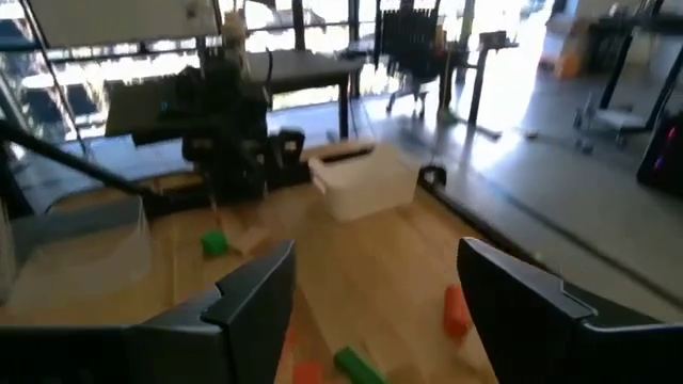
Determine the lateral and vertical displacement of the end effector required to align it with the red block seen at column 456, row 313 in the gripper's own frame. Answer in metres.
0.125 metres to the right, 0.243 metres down.
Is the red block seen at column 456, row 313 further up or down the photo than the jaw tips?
Down.
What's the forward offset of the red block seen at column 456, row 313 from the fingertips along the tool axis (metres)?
0.264 metres.
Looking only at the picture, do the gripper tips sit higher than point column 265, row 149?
No.
